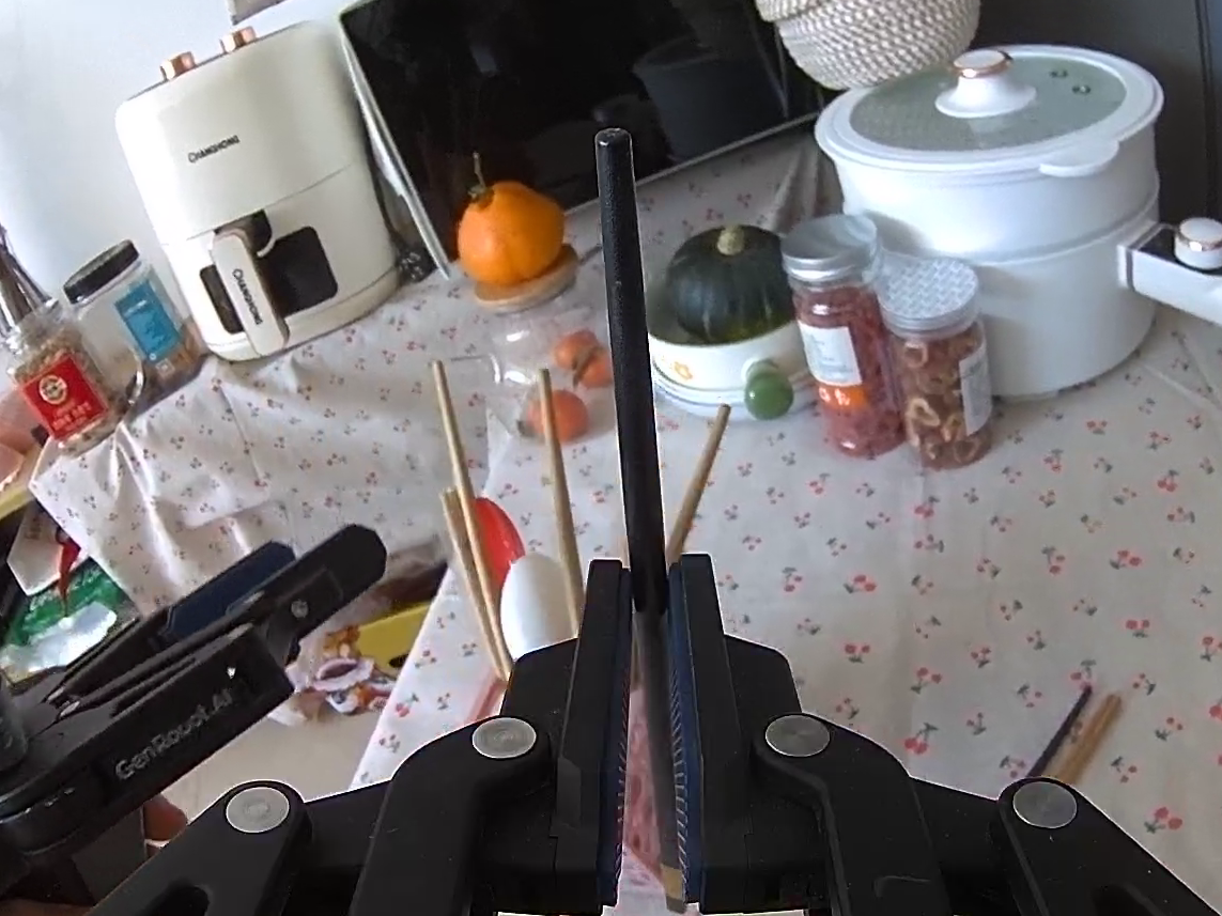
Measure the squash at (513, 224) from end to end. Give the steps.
Real size ≈ 7.6 cm
Edges: (497, 285), (524, 185)
Size in pixels = √((524 - 497)² + (285 - 185)²) = 104 px
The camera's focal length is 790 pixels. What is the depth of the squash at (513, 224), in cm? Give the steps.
Distance = focal length · real size / size in pixels = 790 · 7.6 / 104 = 57.7 cm
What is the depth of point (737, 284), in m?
0.554
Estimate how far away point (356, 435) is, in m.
0.754
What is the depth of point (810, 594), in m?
0.431
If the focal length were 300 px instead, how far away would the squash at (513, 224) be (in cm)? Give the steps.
Distance = focal length · real size / size in pixels = 300 · 7.6 / 104 = 21.9 cm
